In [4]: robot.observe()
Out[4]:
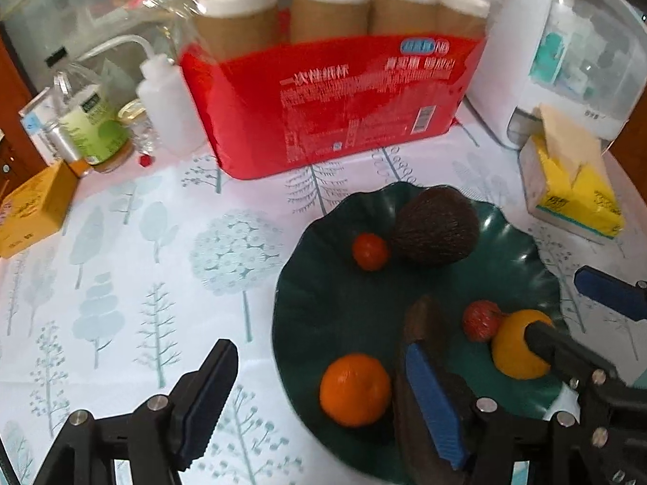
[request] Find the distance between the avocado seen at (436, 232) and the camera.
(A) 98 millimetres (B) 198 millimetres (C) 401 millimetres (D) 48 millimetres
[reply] B
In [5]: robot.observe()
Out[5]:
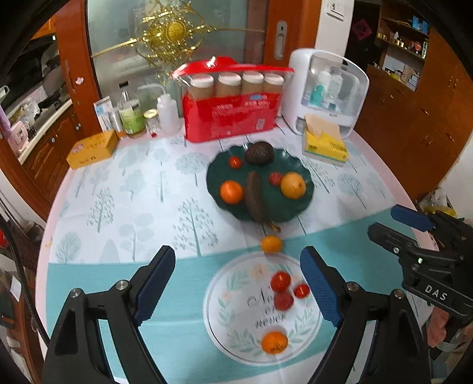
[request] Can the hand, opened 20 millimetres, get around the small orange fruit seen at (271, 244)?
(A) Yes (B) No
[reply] B
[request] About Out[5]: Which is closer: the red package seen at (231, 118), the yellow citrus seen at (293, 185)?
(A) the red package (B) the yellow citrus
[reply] B
